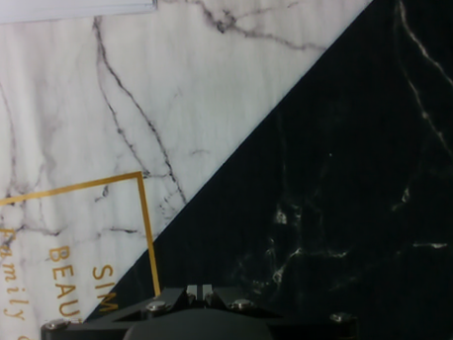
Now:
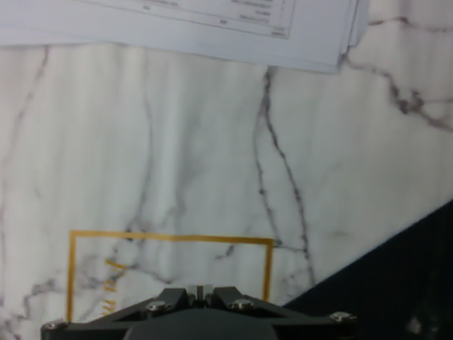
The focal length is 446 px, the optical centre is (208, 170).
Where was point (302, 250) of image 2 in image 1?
[168, 175]
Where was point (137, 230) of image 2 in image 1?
[16, 193]
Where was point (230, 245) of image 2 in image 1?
[105, 186]
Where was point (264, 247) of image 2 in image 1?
[135, 180]
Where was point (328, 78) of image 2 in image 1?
[149, 16]
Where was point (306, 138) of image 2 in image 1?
[144, 74]
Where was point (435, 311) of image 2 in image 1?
[297, 200]
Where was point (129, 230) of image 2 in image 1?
[8, 195]
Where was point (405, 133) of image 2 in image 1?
[227, 50]
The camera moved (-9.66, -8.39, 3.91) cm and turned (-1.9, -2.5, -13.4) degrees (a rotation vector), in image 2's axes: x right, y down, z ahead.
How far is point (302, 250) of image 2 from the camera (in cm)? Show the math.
Same point in image 1: (168, 175)
Lens distortion: small
With the camera's turn undone = (168, 175) rotated by (1.9, 2.5, 13.4) degrees = (189, 153)
Shift in x = 189 - 302 = -113 px
Pixels from centre = 189 - 208 = -19 px
Depth = (focal length * move right - pixels from centre * move ahead) / shift = (446 * (-9.66) - (-19) * 3.91) / (-113) = (-4308.36 - (-74.29)) / (-113) = -4234.07 / (-113) = 37.5 cm
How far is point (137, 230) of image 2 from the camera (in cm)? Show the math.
Same point in image 1: (16, 193)
Lens distortion: small
With the camera's turn undone = (16, 193) rotated by (1.9, 2.5, 13.4) degrees = (40, 136)
Shift in x = 40 - 137 = -97 px
Pixels from centre = 40 - 208 = -168 px
Depth = (focal length * move right - pixels from centre * move ahead) / shift = (446 * (-9.66) - (-168) * 3.91) / (-97) = (-4308.36 - (-656.88)) / (-97) = -3651.48 / (-97) = 37.6 cm
